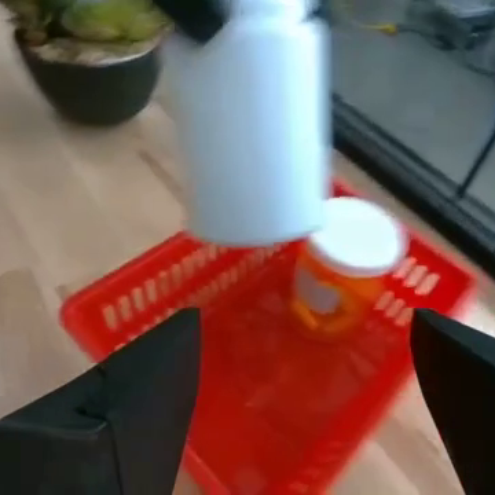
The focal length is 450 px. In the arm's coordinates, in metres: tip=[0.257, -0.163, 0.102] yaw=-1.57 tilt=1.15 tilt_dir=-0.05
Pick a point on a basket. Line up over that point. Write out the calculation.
Basket: pixel (263, 359)
Where the gripper would land: (266, 476)
Gap right in the image ≈ -0.002 m
Gap up in the image ≈ 0.054 m
Image right, in the arm's axes = (cos(yaw), sin(yaw)) = (cos(-1.57), sin(-1.57)) = (0.001, -1.000)
Image up, in the arm's axes = (-sin(yaw), cos(yaw)) = (1.000, 0.001)
Move = gap right · image right + gap up · image up = -0.002 · (0.001, -1.000) + 0.054 · (1.000, 0.001) = (0.054, 0.002) m
New position = tip + move = (0.257, -0.163) + (0.054, 0.002) = (0.311, -0.161) m
Length of the move = √(0.054² + 0.002²) = 0.054 m
Lined up before moving (within 0.02 m)? 0.054 ≥ 0.02, so no
